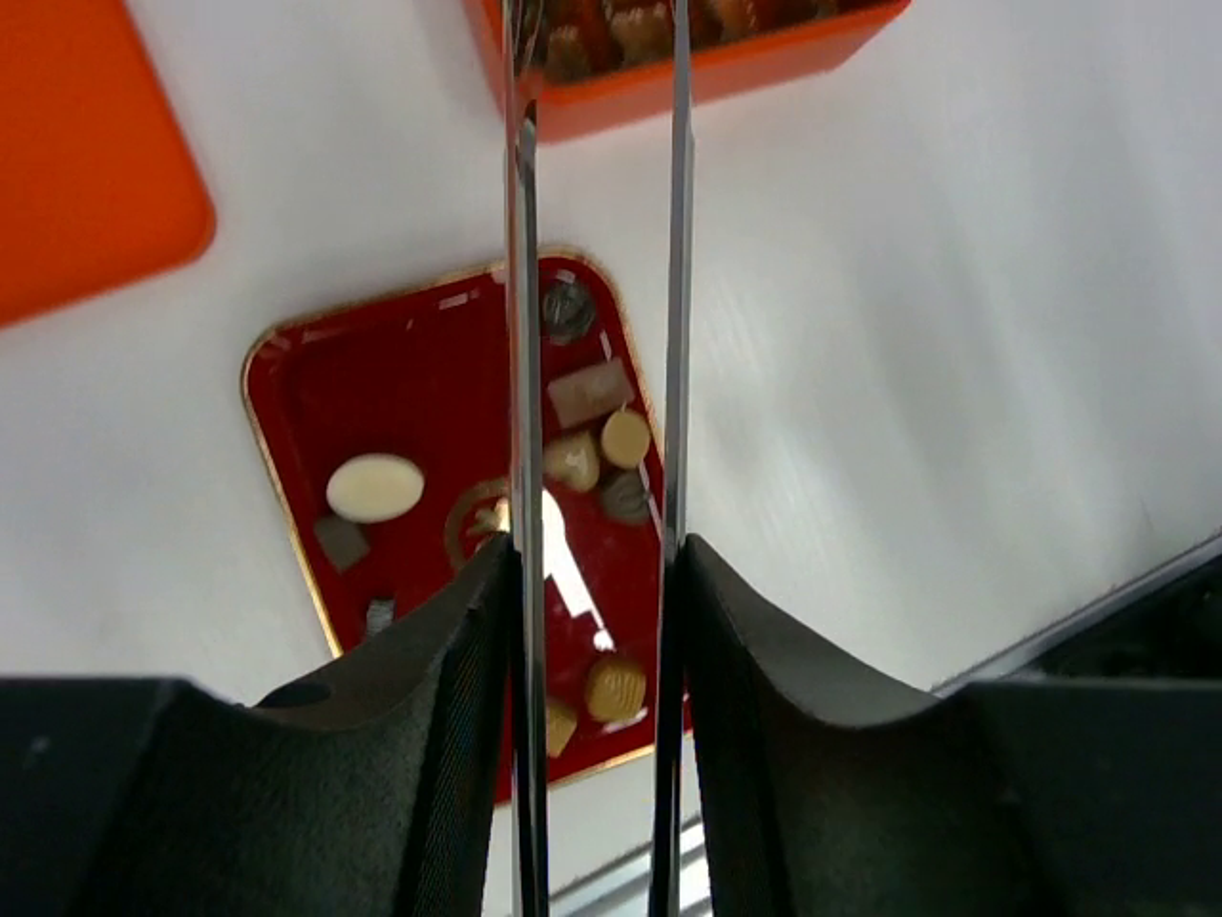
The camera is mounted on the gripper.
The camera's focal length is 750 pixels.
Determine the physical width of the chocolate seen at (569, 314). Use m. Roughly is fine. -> 0.02 m
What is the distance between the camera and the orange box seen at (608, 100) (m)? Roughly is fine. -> 0.30 m
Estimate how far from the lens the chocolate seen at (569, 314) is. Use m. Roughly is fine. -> 0.34 m
